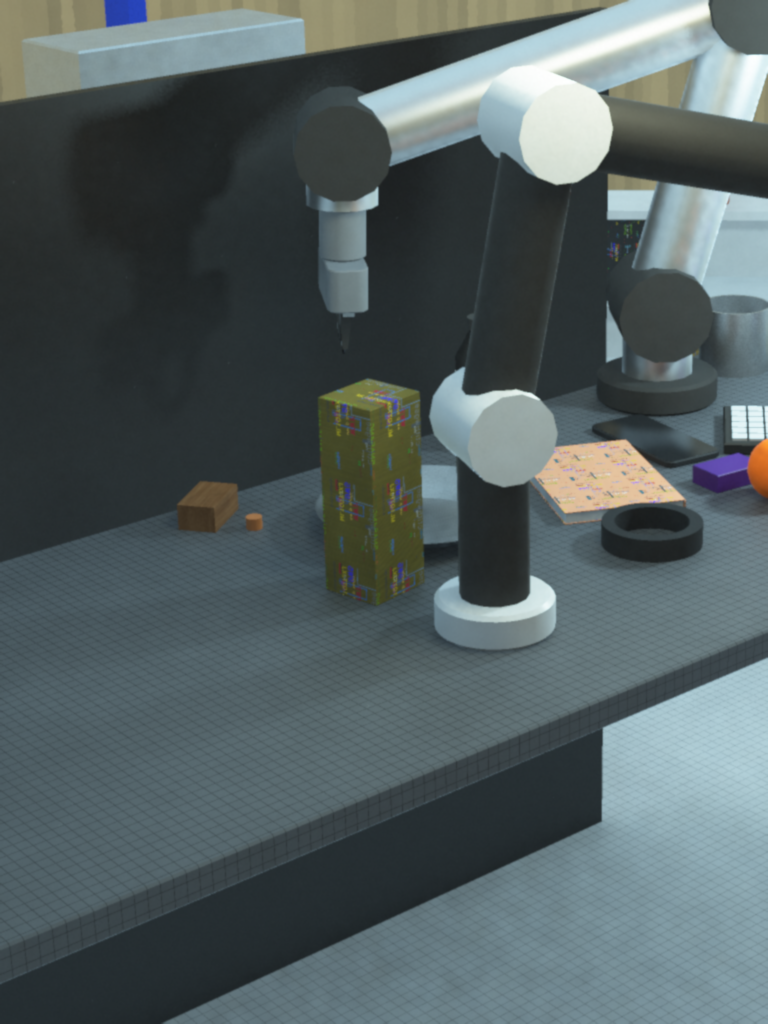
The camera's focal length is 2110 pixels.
Query: How far is the book at (x=599, y=481) located from the cap at (x=254, y=522)? No need to be exact. Say it as you would aloud.
Result: thirty-seven centimetres
Query: Work out how far the mug at (x=737, y=336) is from the camera's viewpoint. No need to be exact. Say it as you would aloud.
Result: two hundred fifty-nine centimetres
Query: what is distance of the cap at (x=254, y=522) to the camera
No need to be exact. Say it as you would aloud.
Result: two hundred nineteen centimetres
Query: Estimate how far from the lens the spot at (x=327, y=127) is. No need to be exact. Say it as you would aloud.
Result: two hundred thirty-five centimetres
Query: In this photo, does the book at (x=599, y=481) lie less than 100 centimetres from the point the shot was taken from?
Result: nope
